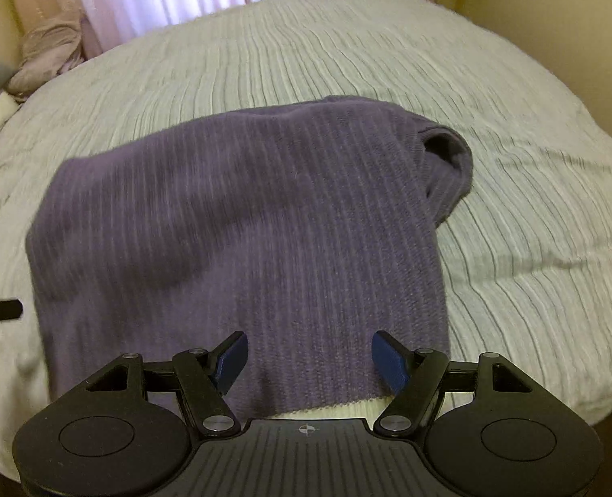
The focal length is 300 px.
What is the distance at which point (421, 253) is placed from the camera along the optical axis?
20.1 cm

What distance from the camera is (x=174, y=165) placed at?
229 millimetres

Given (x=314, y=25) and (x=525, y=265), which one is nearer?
(x=525, y=265)

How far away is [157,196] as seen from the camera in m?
0.220

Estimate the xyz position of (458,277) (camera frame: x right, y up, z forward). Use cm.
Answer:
(13.4, -2.5, 23.8)

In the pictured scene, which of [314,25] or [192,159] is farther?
[314,25]

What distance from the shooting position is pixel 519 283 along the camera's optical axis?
22.6cm

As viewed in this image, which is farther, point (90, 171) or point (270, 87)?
point (270, 87)

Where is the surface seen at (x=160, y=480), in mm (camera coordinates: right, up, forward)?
(-25, -39, 35)

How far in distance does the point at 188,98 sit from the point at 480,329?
57.0 centimetres

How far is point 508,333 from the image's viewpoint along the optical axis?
7.88 inches

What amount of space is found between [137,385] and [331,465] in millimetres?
54

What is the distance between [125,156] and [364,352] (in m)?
0.257

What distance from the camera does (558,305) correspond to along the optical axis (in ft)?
0.676

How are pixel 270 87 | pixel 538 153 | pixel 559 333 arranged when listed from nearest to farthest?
pixel 559 333 < pixel 538 153 < pixel 270 87

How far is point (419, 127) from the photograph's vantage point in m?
0.257

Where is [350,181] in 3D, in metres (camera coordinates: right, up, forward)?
(0.034, 0.052, 0.225)

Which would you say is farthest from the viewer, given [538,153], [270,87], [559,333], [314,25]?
[314,25]

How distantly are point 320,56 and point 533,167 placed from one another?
1.499 ft

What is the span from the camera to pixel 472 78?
1.504 ft

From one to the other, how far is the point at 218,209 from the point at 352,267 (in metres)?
0.109

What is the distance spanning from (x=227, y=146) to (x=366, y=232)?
5.26 inches

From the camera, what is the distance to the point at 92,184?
0.215 meters
